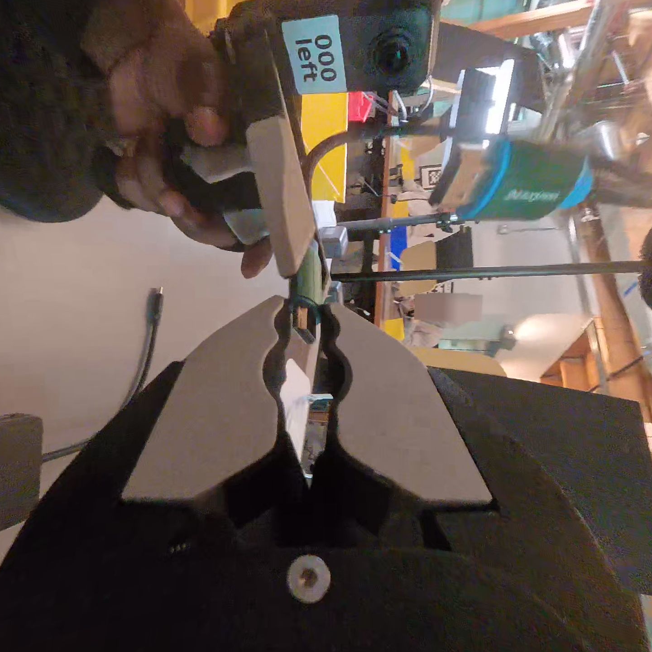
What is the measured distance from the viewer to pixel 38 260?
0.712 ft

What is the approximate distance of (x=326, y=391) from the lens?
84.71 inches

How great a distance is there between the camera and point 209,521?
0.059 meters

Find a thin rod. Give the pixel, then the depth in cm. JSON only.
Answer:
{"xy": [507, 271], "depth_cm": 167.0}

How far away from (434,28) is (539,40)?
6.793 metres

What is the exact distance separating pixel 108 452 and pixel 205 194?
0.126 metres

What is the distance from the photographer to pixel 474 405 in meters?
0.085

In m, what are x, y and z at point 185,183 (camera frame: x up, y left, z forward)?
(0.063, 0.063, 0.158)

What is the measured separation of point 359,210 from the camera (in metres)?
2.815

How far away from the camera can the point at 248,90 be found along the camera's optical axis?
0.133 meters

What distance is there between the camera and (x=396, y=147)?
2.877 metres

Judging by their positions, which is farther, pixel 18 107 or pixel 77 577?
pixel 18 107

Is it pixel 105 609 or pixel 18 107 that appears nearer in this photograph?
pixel 105 609

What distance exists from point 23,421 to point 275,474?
8.32 inches

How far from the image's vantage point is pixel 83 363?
0.249 meters

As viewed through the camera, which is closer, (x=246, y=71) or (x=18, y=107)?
(x=246, y=71)

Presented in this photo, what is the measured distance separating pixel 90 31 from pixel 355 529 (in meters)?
0.365

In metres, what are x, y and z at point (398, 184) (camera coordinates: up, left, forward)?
(1.062, -0.526, 2.770)
